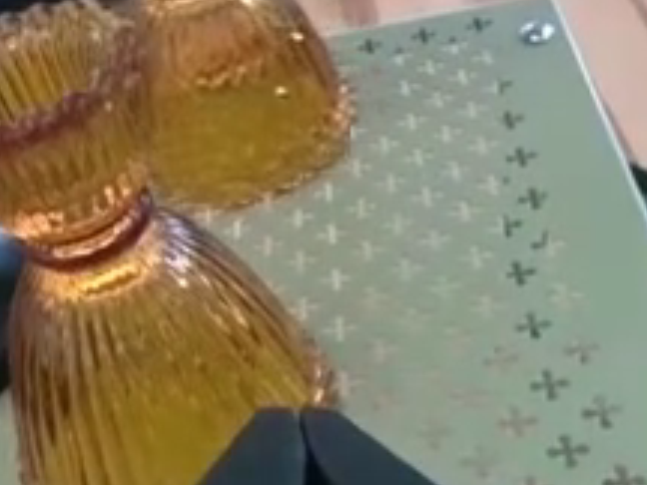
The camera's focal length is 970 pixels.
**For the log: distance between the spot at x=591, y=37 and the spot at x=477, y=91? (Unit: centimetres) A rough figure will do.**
29cm

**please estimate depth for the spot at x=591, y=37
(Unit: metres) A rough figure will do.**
0.55m

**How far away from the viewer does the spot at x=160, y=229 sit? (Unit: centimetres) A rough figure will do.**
18cm

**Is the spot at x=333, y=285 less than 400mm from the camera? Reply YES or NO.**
YES

